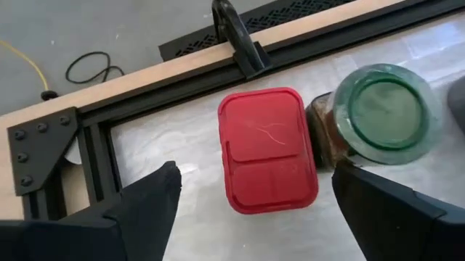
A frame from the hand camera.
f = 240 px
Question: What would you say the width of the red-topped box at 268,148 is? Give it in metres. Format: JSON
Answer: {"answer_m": 0.046}

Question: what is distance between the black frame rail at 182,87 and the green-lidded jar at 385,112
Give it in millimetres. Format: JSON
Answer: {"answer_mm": 162}

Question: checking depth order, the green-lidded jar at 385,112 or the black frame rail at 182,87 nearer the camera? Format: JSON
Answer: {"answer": "green-lidded jar"}

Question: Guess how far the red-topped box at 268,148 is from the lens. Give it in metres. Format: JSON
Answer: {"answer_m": 0.121}

